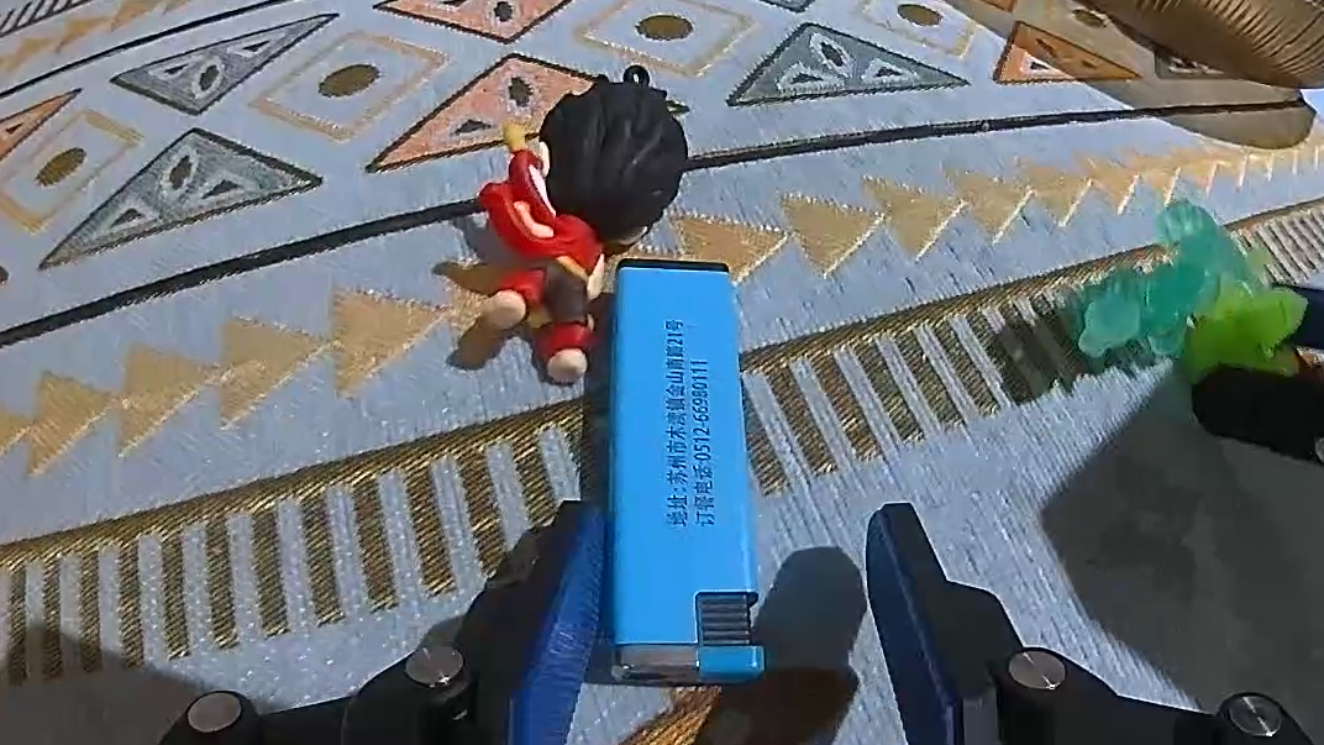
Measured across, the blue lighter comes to 2.4cm.
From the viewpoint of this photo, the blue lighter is 12.4cm away.
